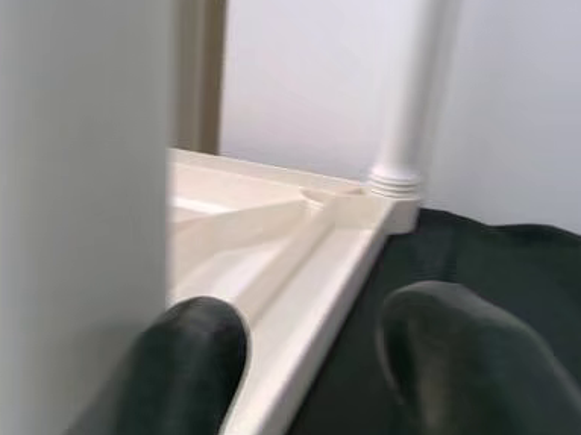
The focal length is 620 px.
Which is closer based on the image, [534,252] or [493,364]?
[493,364]

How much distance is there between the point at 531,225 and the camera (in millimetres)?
575

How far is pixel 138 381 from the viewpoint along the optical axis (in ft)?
0.22

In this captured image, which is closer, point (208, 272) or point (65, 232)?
point (65, 232)

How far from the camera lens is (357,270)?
430mm

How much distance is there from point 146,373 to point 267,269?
324 mm

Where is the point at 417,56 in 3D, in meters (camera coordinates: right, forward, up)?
(0.106, 0.523, 0.133)

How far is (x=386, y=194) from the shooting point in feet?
1.79

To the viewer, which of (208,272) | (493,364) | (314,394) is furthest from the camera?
(208,272)

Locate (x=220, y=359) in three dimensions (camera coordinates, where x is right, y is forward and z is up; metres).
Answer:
(-0.009, 0.078, -0.018)

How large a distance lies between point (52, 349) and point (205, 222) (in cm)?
35.5

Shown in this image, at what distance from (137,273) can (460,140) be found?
20.47 inches

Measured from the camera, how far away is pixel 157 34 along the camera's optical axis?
9.6 centimetres

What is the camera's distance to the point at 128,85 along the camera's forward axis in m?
0.09

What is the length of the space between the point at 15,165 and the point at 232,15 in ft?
1.92

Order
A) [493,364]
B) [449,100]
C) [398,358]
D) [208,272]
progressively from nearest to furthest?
[493,364]
[398,358]
[208,272]
[449,100]

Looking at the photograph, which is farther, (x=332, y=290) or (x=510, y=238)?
(x=510, y=238)

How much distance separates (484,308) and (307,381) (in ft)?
0.76

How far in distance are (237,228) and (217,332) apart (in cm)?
39.0

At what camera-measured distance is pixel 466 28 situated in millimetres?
557

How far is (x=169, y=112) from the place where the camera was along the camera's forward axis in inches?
4.08

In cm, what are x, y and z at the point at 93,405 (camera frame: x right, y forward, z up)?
(-2.2, 6.7, -2.1)

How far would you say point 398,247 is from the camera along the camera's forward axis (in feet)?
1.73
